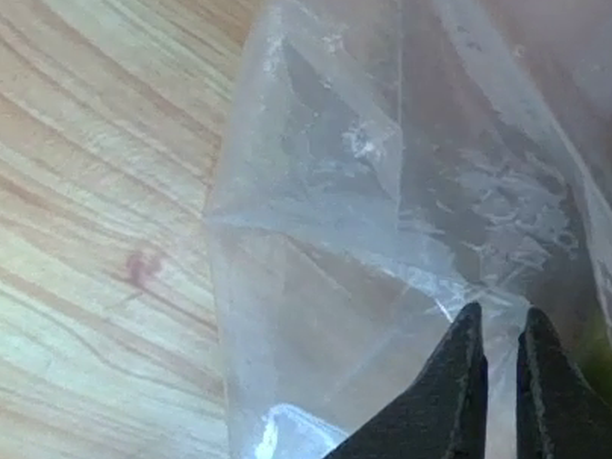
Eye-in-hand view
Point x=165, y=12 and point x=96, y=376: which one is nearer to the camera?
point x=165, y=12
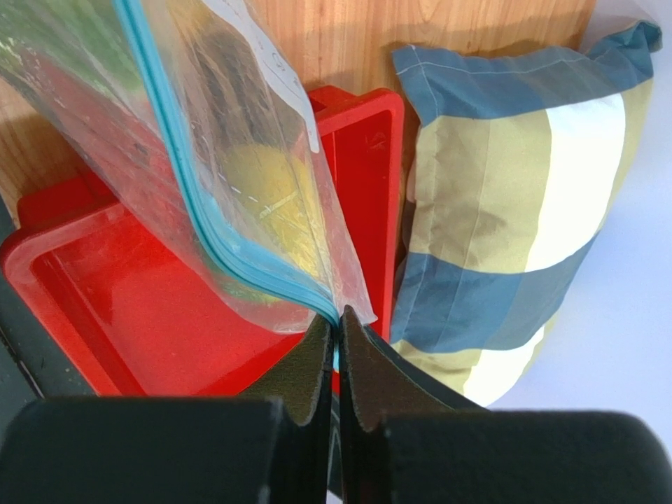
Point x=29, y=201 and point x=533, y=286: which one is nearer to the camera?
point x=29, y=201
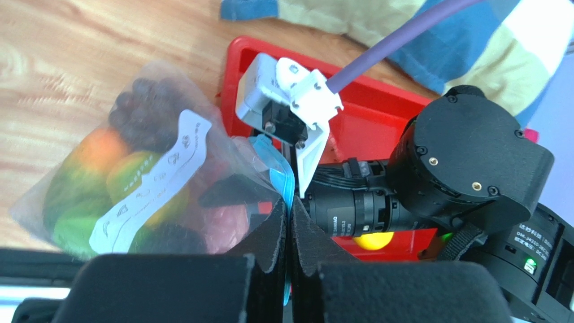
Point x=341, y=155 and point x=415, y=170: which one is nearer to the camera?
point x=415, y=170
